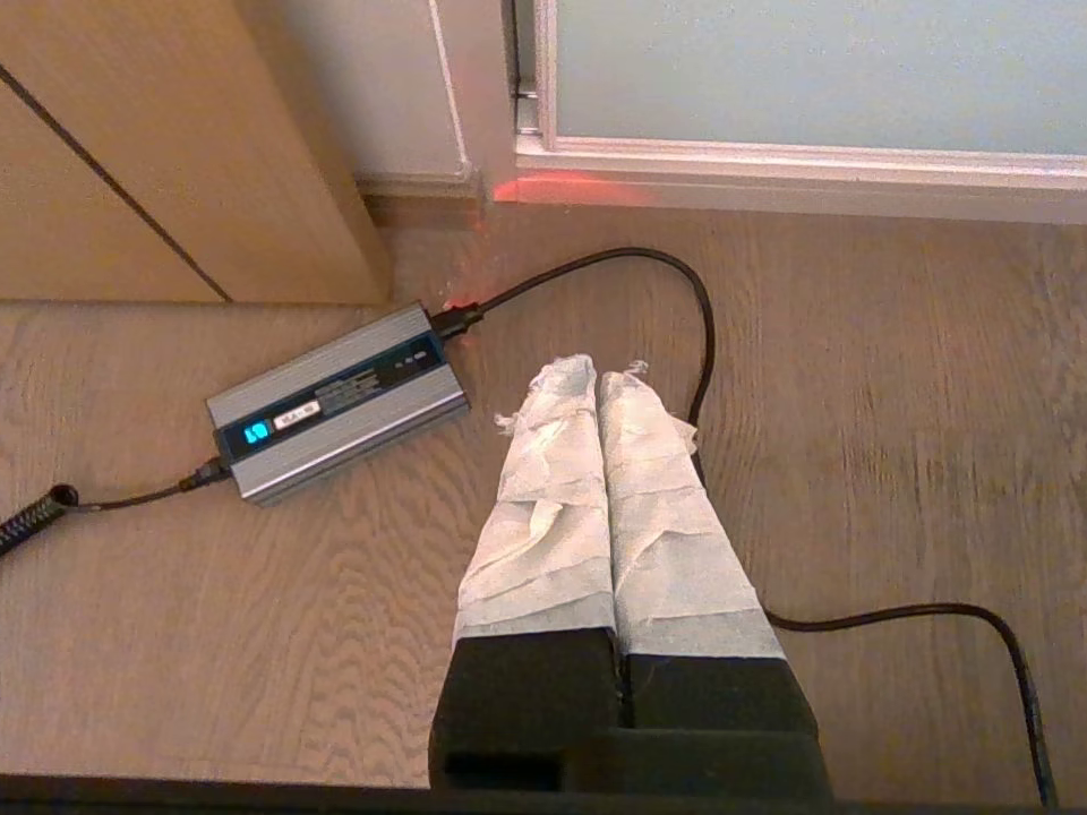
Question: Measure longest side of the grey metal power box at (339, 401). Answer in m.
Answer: Around 0.228 m long.

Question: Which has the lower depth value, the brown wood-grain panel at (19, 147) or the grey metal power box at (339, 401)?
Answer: The brown wood-grain panel, by the look of it.

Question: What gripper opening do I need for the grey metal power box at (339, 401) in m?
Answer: Close to 0.110 m.

